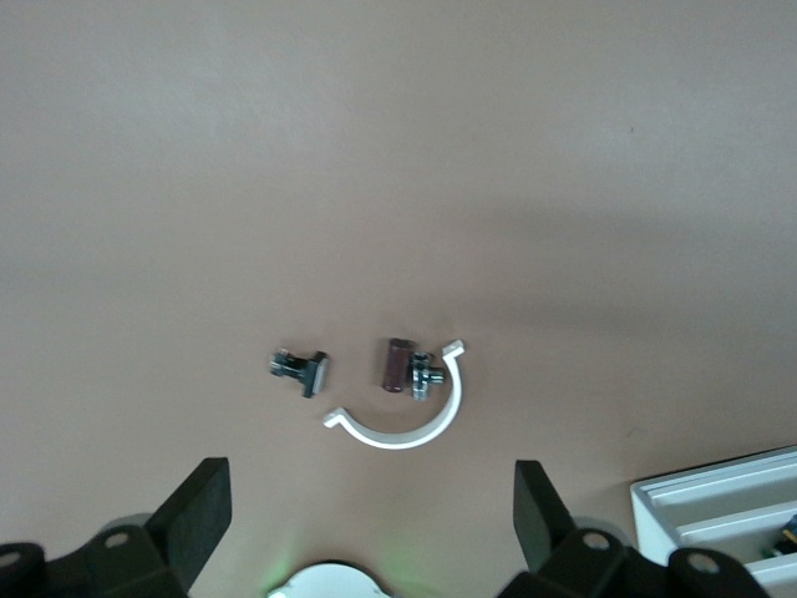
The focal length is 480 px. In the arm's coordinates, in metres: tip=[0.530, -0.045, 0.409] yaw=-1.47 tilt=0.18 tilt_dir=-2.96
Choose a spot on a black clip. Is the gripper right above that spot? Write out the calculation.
Black clip: pixel (301, 366)
Going straight down, the gripper lands at: (387, 262)
Error right in the image: about -0.108 m
Error up in the image: about -0.125 m
Image right, in the arm's axes = (cos(yaw), sin(yaw)) = (cos(-1.47), sin(-1.47)) = (0.101, -0.995)
Image up, in the arm's axes = (-sin(yaw), cos(yaw)) = (0.995, 0.101)
Move = error right * image right + error up * image up = -0.108 * (0.101, -0.995) + (-0.125) * (0.995, 0.101) = (-0.135, 0.095) m
Goal = tip + move = (0.530, -0.045) + (-0.135, 0.095) = (0.395, 0.050) m
Length of the move = sqrt((-0.135)^2 + 0.095^2) = 0.165 m
Lined up (within 0.02 m)? 0.165 >= 0.02, so no
